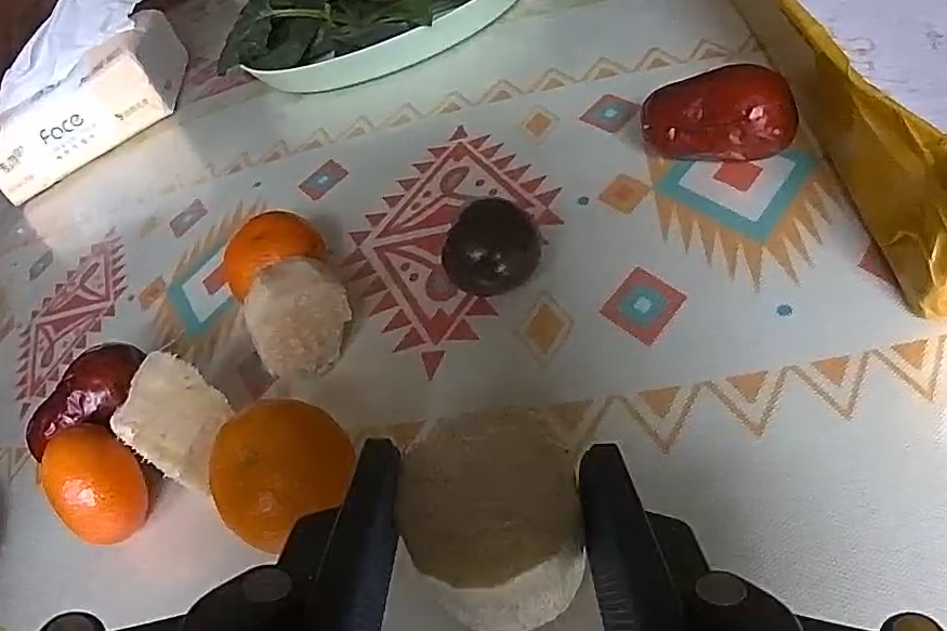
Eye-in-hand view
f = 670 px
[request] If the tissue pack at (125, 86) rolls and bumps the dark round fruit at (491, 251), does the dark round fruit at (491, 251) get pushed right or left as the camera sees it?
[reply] Right
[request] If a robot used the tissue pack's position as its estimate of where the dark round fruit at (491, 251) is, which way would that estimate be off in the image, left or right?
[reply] Left
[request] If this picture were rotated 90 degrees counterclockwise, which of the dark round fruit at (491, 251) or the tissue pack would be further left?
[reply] The tissue pack
